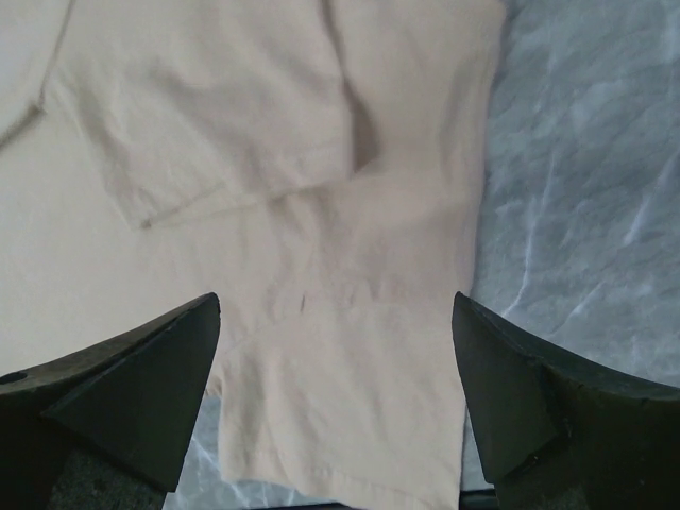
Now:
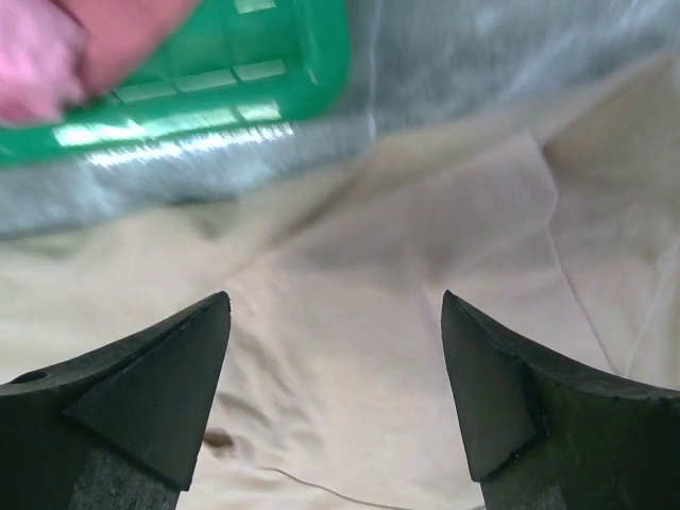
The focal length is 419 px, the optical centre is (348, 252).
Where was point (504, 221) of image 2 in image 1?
out of view
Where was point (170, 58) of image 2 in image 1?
out of view
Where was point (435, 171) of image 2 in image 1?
out of view
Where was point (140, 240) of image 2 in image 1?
out of view
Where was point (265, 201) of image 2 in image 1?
out of view
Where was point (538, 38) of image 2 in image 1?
out of view
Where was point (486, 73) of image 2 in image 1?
out of view
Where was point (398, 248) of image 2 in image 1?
out of view
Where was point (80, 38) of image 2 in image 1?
out of view
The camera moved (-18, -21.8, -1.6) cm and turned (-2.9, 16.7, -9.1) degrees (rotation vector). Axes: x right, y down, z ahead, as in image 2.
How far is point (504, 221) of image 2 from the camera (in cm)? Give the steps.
In image 1: out of view, so can't triangulate
Depth: about 18.1 cm
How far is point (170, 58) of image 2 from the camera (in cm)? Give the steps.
In image 1: out of view, so can't triangulate
Depth: about 16.5 cm
